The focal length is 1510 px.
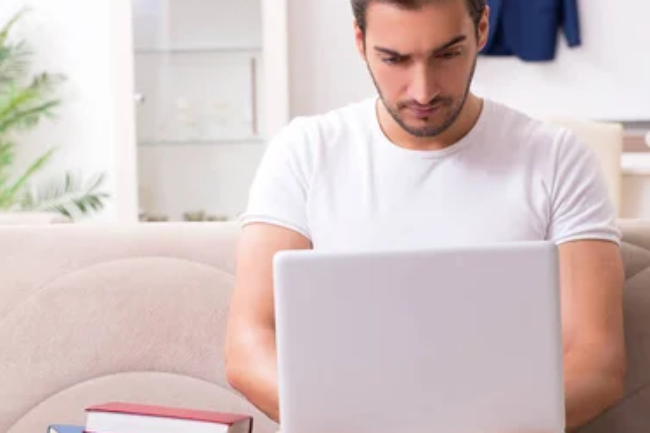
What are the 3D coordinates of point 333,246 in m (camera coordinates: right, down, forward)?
(0.01, 0.04, 2.12)

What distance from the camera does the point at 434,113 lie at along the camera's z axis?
6.95ft

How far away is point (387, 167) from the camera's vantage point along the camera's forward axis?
2.16 m

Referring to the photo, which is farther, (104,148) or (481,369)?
(104,148)

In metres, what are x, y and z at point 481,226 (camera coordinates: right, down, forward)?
(0.22, 0.01, 2.11)

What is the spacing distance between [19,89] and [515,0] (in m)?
2.15

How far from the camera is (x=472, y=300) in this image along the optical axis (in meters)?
1.70

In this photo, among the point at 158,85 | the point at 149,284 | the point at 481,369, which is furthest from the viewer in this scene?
the point at 158,85

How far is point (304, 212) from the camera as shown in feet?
7.12

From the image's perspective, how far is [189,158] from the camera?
248 inches

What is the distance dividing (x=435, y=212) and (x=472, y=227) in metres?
0.05

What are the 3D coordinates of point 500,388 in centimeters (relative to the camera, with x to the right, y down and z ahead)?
(20, 19, 171)

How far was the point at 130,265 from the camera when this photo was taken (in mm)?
2385

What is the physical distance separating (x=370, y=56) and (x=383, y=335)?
1.87 feet

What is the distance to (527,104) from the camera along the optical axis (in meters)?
6.57

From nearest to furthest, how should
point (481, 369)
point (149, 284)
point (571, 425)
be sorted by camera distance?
point (481, 369), point (571, 425), point (149, 284)

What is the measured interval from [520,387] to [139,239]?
873 millimetres

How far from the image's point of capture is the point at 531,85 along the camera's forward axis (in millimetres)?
6552

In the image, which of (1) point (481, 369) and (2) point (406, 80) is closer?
(1) point (481, 369)

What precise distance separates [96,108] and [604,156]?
3.06m

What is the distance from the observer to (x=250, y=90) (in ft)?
20.6

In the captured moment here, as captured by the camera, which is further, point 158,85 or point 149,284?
point 158,85

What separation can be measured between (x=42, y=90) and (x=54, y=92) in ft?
0.18
